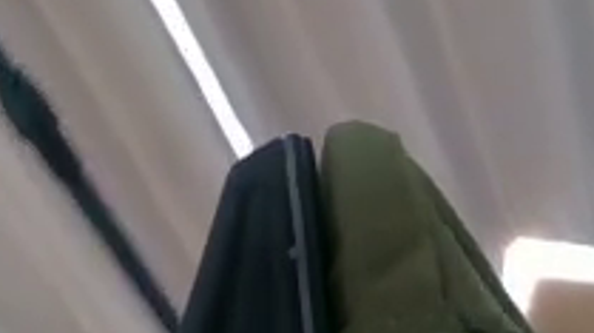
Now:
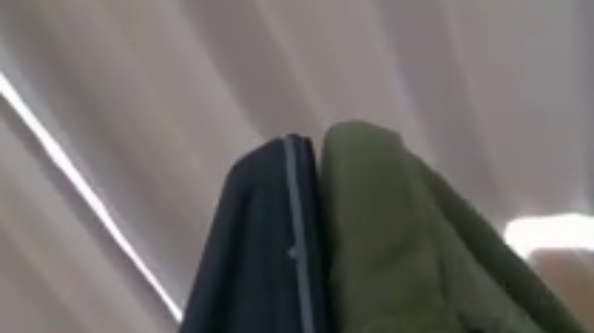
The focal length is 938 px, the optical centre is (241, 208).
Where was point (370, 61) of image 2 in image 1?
[528, 8]
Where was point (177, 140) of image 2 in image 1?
[327, 86]
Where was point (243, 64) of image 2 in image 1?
[404, 6]
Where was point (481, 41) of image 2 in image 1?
out of view
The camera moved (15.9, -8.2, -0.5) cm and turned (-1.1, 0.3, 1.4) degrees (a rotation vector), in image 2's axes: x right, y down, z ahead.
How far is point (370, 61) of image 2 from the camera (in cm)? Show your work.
In image 1: (528, 8)
Lens distortion: small
With the camera's turn undone = (528, 8) rotated by (1.1, -0.3, -1.4) degrees = (519, -18)
Parallax in x = 519 - 370 = 149 px
Pixels from centre = 519 - 241 = 278 px
Depth = (focal length · move right - pixels from centre · move ahead) / parallax = (938 · 15.9 - 278 · (-0.5)) / 149 = (14914.2 - (-139)) / 149 = 15053.2 / 149 = 101.0 cm
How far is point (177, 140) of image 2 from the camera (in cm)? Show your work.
In image 1: (327, 86)
Lens distortion: small
With the camera's turn undone = (327, 86) rotated by (1.1, -0.3, -1.4) degrees = (319, 66)
Parallax in x = 319 - 177 = 142 px
Pixels from centre = 319 - 241 = 78 px
Depth = (focal length · move right - pixels from centre · move ahead) / parallax = (938 · 15.9 - 78 · (-0.5)) / 142 = (14914.2 - (-39)) / 142 = 14953.2 / 142 = 105.3 cm
